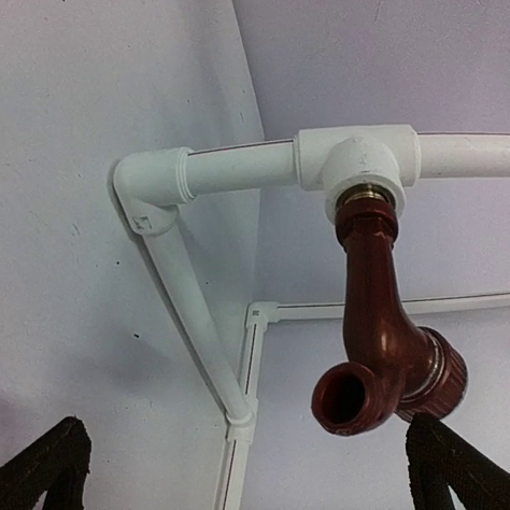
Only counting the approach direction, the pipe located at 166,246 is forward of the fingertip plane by 15 centimeters.
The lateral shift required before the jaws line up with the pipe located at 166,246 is 6 centimeters to the left.
